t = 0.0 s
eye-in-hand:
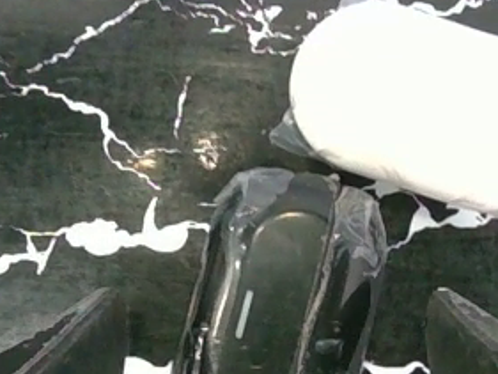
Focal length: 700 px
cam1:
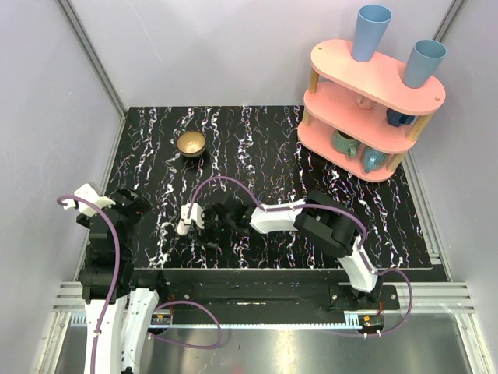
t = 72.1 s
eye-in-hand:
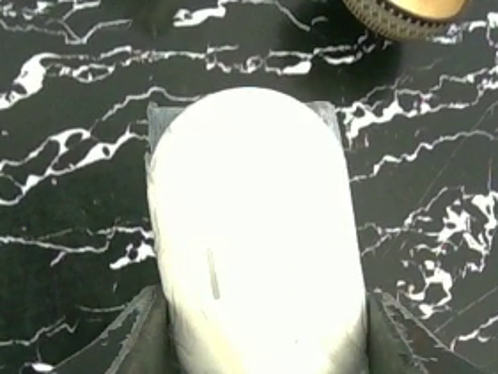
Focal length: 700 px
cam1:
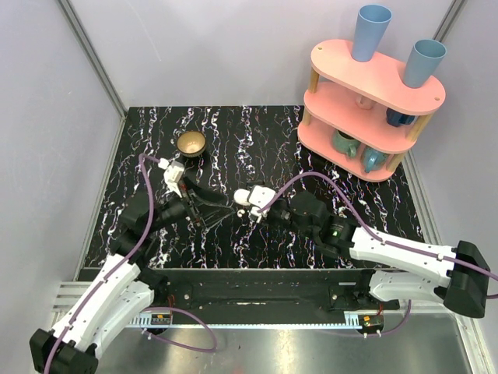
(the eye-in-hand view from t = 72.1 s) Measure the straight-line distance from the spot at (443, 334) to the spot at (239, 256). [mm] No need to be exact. 358 millimeters
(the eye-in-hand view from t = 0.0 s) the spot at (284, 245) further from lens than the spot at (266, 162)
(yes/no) No
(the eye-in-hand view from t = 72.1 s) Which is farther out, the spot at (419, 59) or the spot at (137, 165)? The spot at (419, 59)
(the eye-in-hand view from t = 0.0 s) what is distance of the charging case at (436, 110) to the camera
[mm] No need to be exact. 154 millimeters
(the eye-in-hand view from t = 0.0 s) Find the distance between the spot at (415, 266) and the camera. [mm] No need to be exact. 167 millimeters
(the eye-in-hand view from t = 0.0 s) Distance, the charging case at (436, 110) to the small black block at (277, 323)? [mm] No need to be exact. 59 millimeters
